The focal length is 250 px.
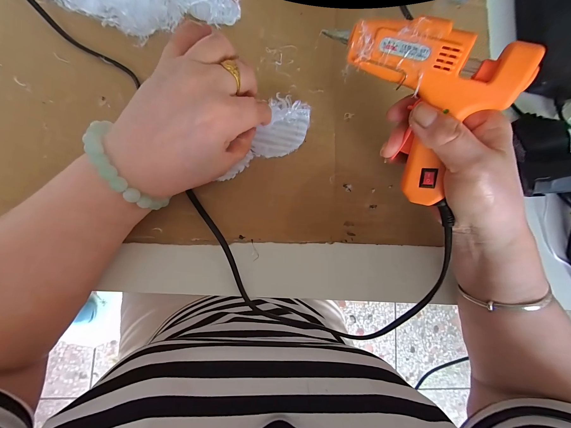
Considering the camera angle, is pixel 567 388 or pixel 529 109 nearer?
pixel 567 388

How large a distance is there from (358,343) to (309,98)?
1031 millimetres

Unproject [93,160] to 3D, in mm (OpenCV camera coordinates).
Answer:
(-120, -33, 154)

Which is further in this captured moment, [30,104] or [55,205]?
[30,104]

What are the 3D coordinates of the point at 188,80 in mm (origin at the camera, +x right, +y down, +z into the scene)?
(-62, -85, 158)

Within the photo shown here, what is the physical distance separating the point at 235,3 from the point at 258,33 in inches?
1.33

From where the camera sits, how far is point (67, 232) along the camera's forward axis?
0.163m

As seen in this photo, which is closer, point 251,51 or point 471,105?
point 471,105

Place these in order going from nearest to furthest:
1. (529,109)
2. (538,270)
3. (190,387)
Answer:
(190,387) → (538,270) → (529,109)

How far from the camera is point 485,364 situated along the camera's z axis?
23.4cm

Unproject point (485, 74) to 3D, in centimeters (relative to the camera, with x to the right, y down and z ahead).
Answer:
(12.6, -8.8, 15.6)

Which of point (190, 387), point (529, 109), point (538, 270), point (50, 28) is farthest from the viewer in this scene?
point (529, 109)

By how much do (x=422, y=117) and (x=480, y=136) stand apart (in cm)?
4.5

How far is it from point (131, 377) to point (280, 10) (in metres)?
0.345

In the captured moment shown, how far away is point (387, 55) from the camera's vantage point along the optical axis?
16.6 cm

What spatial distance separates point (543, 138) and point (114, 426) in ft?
1.443

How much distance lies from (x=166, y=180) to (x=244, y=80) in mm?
90

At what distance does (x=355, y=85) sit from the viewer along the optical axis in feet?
0.840

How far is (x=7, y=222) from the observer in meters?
0.161

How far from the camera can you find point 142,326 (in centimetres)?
43.8

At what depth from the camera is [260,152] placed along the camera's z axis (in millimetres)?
236

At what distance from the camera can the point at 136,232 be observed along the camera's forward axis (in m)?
0.213

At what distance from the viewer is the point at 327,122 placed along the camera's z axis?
9.88 inches
